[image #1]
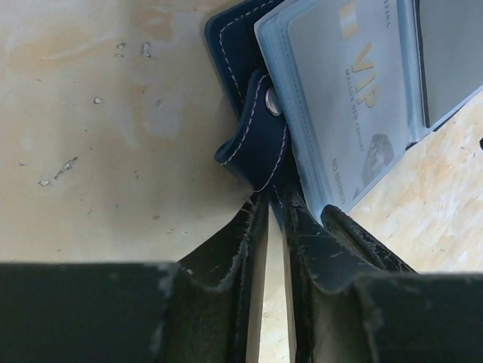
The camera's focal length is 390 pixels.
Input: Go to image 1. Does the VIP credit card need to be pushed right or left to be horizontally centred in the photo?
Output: left
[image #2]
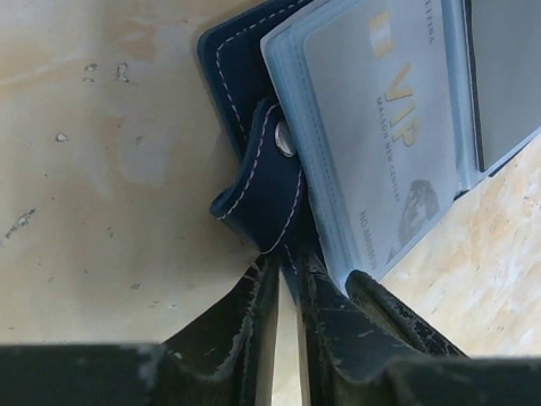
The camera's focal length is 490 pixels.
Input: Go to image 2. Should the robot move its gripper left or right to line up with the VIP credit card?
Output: right
